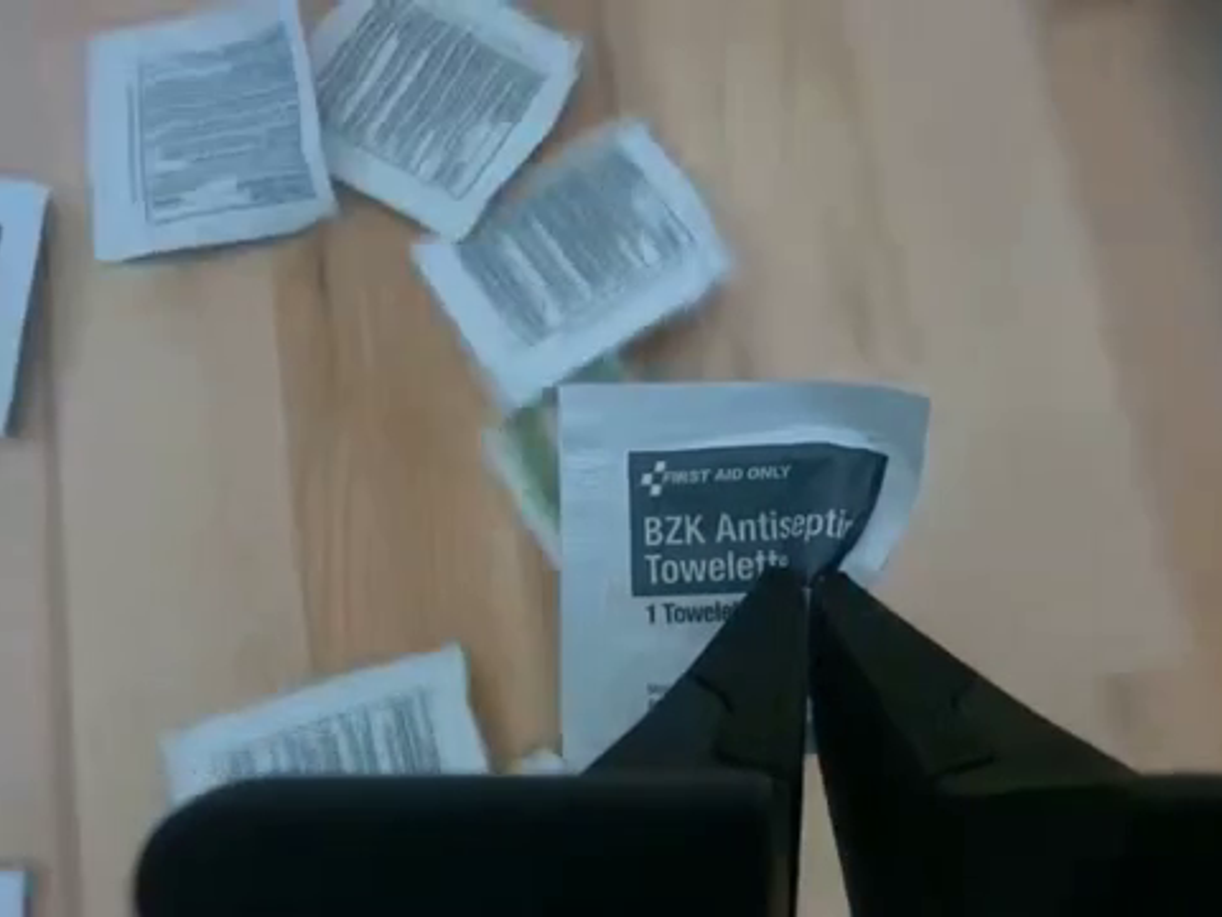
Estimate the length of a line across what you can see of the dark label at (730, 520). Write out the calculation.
Physical size ≈ 3.1 cm
Endpoints: (632, 525), (868, 514)
Size in the image = √((868 - 632)² + (525 - 514)²) = 236 px
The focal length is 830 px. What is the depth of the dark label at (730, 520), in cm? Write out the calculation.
Distance from the camera = focal length · physical size / size in the image = 830 · 3.1 / 236 = 10.9 cm
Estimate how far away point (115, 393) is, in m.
0.164
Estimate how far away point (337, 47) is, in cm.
17.7
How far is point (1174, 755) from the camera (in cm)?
16.6
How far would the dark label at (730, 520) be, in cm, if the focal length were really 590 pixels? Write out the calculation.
Distance from the camera = focal length · physical size / size in the image = 590 · 3.1 / 236 = 7.8 cm
